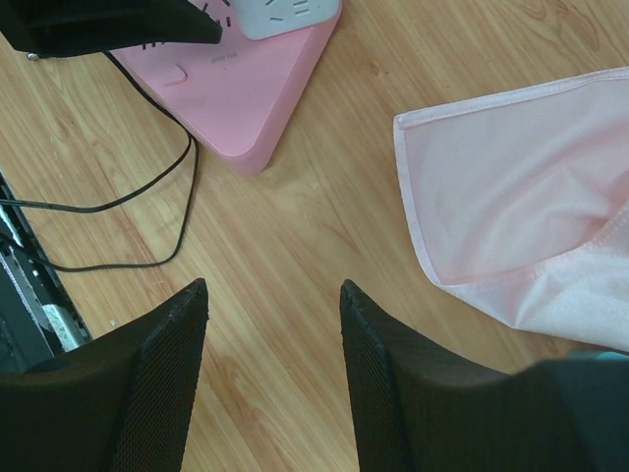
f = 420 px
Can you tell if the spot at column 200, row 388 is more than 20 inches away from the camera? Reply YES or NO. NO
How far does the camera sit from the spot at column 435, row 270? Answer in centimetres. 26.4 centimetres
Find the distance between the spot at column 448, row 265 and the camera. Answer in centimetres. 26.4 centimetres
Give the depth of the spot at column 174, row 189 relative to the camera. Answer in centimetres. 28.4 centimetres
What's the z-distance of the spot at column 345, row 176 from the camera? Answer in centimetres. 27.5 centimetres
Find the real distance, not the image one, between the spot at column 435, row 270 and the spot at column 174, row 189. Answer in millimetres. 179 millimetres
